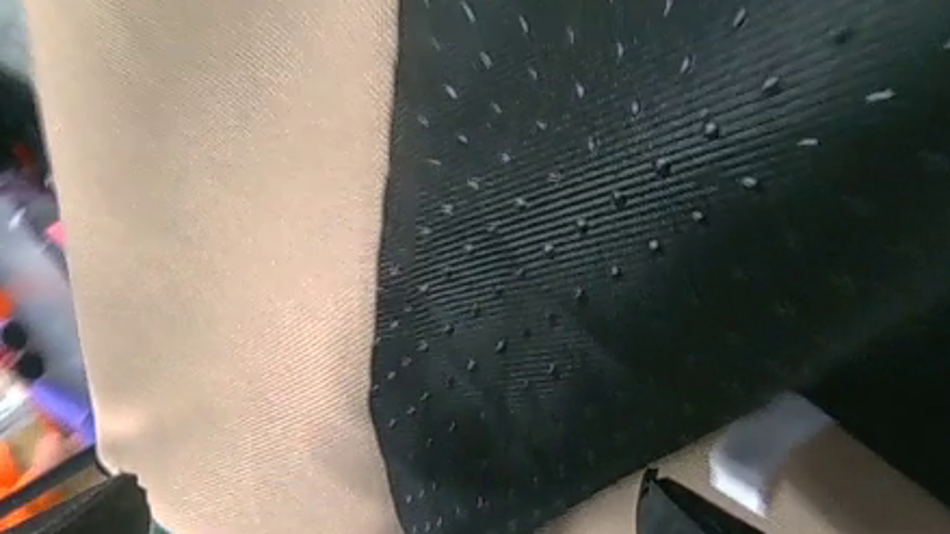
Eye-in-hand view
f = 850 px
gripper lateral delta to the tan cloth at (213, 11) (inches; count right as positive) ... -1.2
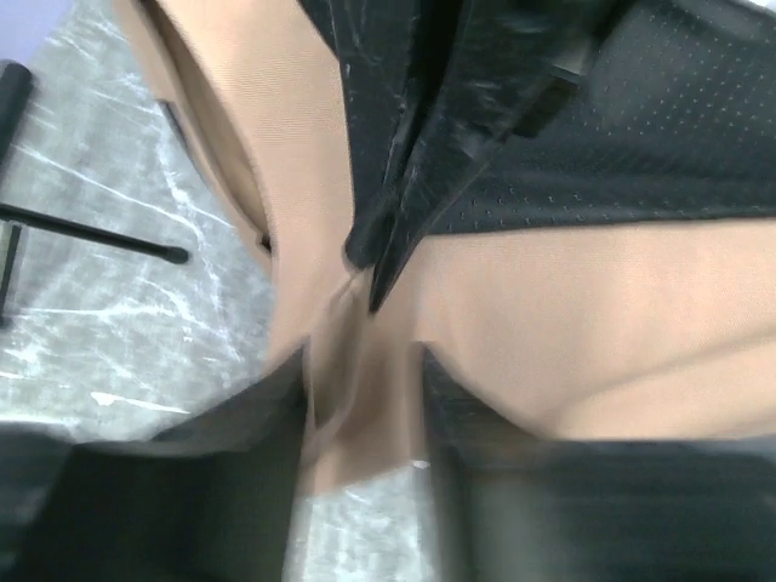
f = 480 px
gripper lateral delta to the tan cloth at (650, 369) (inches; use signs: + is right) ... 4.4
